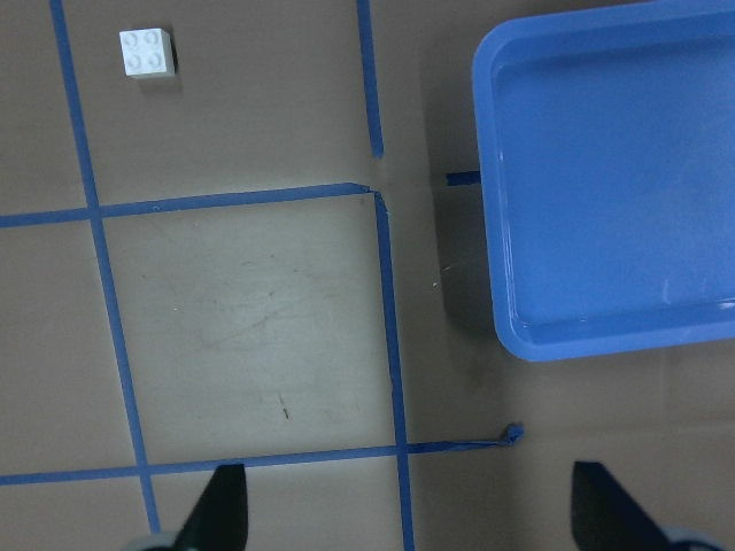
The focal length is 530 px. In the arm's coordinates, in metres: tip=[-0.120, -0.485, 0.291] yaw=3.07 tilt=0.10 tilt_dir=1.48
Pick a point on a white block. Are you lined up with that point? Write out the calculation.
White block: pixel (146, 46)
Where the gripper would land: (385, 272)
Error right in the picture ≈ -0.183 m
Error up in the picture ≈ 0.181 m
Picture right, in the arm's axes = (cos(yaw), sin(yaw)) = (cos(3.07), sin(3.07)) = (-0.997, 0.072)
Picture up, in the arm's axes = (-sin(yaw), cos(yaw)) = (-0.072, -0.997)
Move = error right * picture right + error up * picture up = -0.183 * (-0.997, 0.072) + 0.181 * (-0.072, -0.997) = (0.169, -0.194) m
Target = tip + move = (-0.120, -0.485) + (0.169, -0.194) = (0.049, -0.679) m
Length of the move = sqrt(0.169^2 + (-0.194)^2) = 0.257 m
Lined up (within 0.02 m)? 0.257 >= 0.02, so no
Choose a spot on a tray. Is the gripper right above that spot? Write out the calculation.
Tray: pixel (605, 106)
Where the gripper would land: (385, 272)
Error right in the picture ≈ 0.177 m
Error up in the picture ≈ 0.135 m
Picture right, in the arm's axes = (cos(yaw), sin(yaw)) = (cos(3.07), sin(3.07)) = (-0.997, 0.072)
Picture up, in the arm's axes = (-sin(yaw), cos(yaw)) = (-0.072, -0.997)
Move = error right * picture right + error up * picture up = 0.177 * (-0.997, 0.072) + 0.135 * (-0.072, -0.997) = (-0.186, -0.122) m
Target = tip + move = (-0.120, -0.485) + (-0.186, -0.122) = (-0.306, -0.607) m
Length of the move = sqrt((-0.186)^2 + (-0.122)^2) = 0.222 m
Lined up (within 0.02 m)? 0.222 >= 0.02, so no
